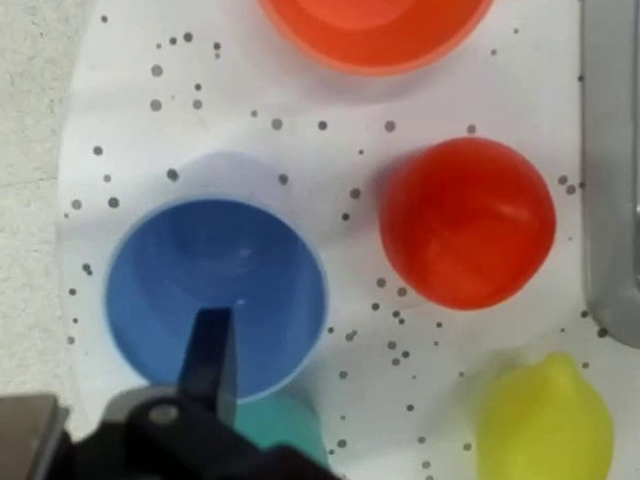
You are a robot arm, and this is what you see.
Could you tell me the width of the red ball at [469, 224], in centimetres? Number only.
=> 4.5
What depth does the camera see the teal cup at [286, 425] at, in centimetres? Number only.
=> 22.2
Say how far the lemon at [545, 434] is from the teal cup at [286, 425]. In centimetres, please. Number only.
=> 7.3
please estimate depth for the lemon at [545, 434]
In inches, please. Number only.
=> 8.3
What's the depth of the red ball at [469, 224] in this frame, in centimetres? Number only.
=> 19.3
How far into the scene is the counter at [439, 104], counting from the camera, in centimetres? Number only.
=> 21.6
